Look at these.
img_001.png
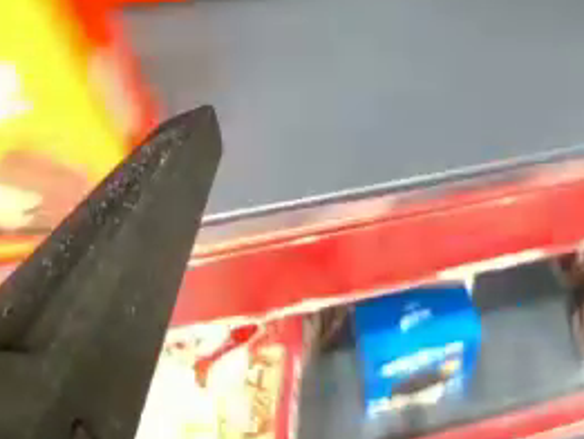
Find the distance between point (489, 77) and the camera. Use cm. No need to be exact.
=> It's about 33 centimetres away.
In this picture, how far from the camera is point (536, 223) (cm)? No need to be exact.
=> 31 centimetres.
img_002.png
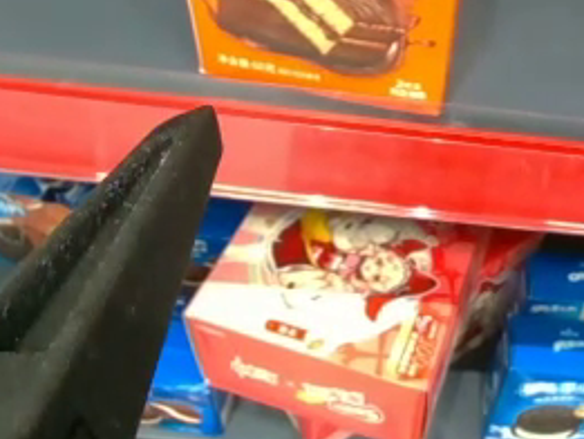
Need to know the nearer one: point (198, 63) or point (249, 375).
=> Pretty sure it's point (198, 63).
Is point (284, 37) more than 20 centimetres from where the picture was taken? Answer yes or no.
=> Yes
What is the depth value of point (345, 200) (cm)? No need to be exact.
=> The depth is 32 centimetres.
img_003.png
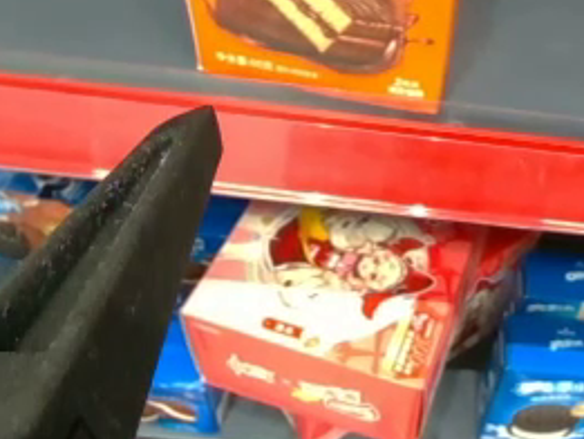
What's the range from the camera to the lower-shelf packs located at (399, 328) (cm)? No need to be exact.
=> Depth: 43 centimetres.
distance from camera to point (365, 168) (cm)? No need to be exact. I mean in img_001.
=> Roughly 31 centimetres from the viewpoint.
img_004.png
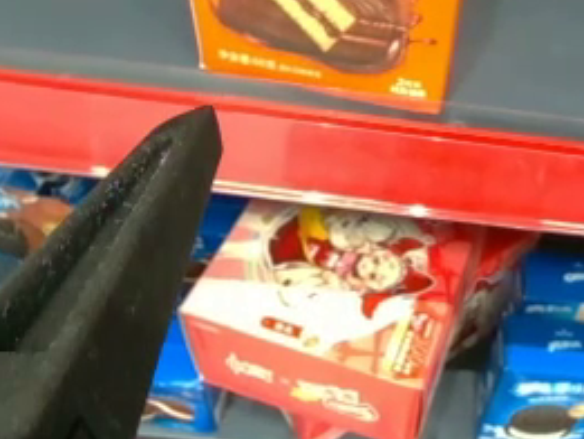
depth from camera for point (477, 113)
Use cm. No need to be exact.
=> Somewhere near 29 centimetres.
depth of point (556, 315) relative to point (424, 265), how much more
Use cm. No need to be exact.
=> Estimated 9 centimetres.
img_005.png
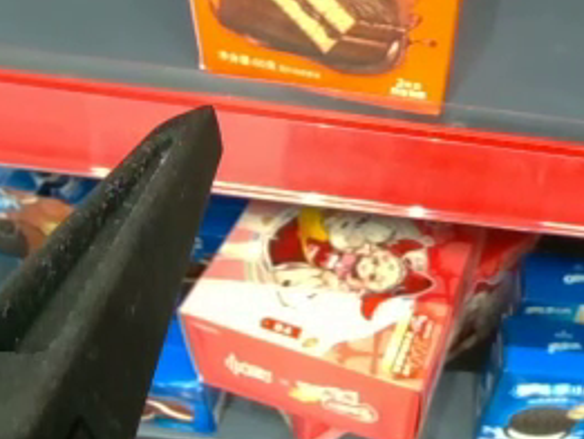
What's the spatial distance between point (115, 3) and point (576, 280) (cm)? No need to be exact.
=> Just about 39 centimetres.
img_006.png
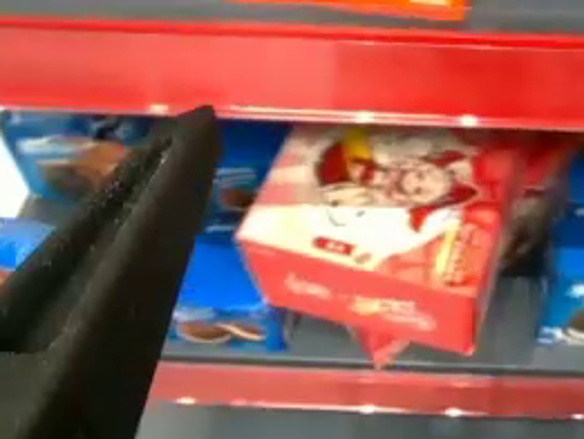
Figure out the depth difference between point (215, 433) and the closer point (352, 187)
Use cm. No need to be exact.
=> Roughly 54 centimetres.
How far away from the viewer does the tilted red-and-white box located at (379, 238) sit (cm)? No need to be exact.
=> About 44 centimetres from the camera.
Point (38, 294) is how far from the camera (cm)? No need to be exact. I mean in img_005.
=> Roughly 9 centimetres from the viewpoint.
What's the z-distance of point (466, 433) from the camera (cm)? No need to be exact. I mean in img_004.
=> Looks like 61 centimetres.
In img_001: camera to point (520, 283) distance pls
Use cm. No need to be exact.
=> Roughly 70 centimetres from the viewpoint.
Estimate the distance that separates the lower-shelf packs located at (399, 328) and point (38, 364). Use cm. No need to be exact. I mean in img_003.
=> It's about 36 centimetres.
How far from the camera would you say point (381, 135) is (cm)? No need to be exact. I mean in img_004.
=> 29 centimetres, roughly.
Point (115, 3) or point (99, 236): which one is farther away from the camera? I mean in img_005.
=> The more distant is point (115, 3).
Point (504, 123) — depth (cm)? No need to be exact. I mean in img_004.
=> I'd estimate 29 centimetres.
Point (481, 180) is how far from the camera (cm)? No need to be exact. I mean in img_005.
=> Depth: 30 centimetres.
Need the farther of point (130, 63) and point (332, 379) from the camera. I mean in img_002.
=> Point (332, 379), I'd say.
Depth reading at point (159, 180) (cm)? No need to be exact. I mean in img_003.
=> Somewhere near 11 centimetres.
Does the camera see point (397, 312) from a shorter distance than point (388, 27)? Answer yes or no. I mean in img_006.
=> No
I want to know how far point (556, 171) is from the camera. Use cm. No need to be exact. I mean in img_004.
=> About 29 centimetres from the camera.
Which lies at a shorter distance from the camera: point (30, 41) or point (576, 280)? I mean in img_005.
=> Pretty sure it's point (30, 41).
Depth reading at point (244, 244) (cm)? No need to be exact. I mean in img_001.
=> It's 30 centimetres away.
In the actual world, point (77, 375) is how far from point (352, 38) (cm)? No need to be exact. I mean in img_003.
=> I get 21 centimetres.
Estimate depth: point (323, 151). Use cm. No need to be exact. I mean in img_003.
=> 30 centimetres.
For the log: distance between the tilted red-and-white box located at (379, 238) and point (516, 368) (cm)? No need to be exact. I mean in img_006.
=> I get 24 centimetres.
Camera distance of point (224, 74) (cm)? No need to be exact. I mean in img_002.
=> Somewhere near 31 centimetres.
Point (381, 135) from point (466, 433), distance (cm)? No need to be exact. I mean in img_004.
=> Best guess: 40 centimetres.
